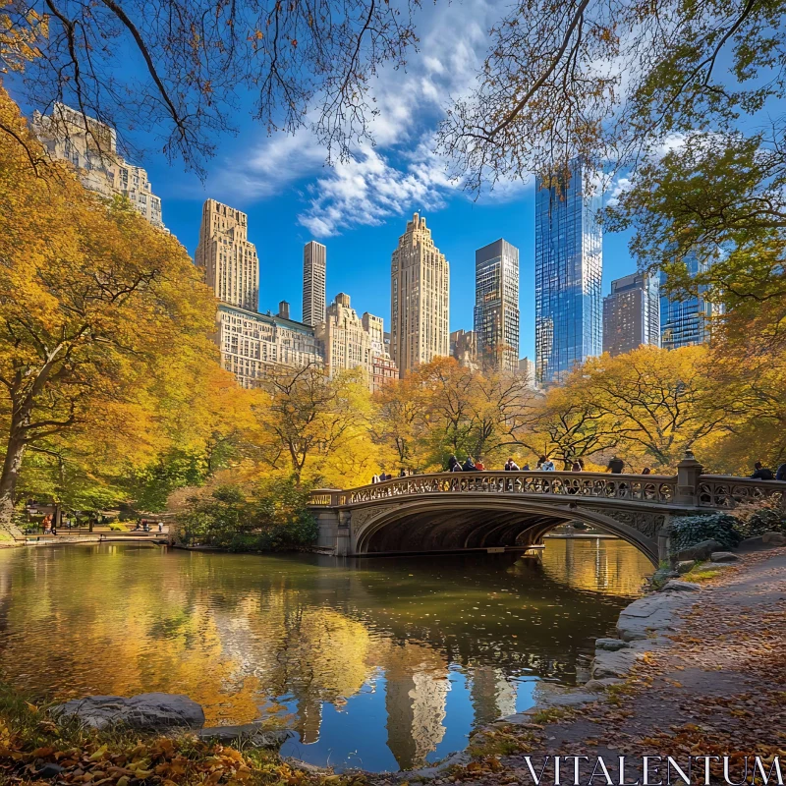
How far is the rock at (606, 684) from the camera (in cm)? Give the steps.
Edges: (585, 682), (624, 680)
Actual size ≈ 36.0 cm
Size in pixels = sqrt((624 - 585)^2 + (682 - 680)^2) = 39 px
Focal length ≈ 560 px
Distance = focal length * actual size / size in pixels = 560 * 36.0 / 39 = 516.9 cm
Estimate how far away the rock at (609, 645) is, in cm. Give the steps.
Edges: (594, 642), (628, 646)
Actual size ≈ 41.0 cm
Size in pixels = sqrt((628 - 594)^2 + (646 - 642)^2) = 34 px
Distance = focal length * actual size / size in pixels = 560 * 41.0 / 34 = 675.3 cm
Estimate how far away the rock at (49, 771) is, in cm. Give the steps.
Edges: (39, 776), (60, 765)
Actual size ≈ 14.9 cm
Size in pixels = sqrt((60 - 39)^2 + (776 - 765)^2) = 24 px
Distance = focal length * actual size / size in pixels = 560 * 14.9 / 24 = 347.7 cm
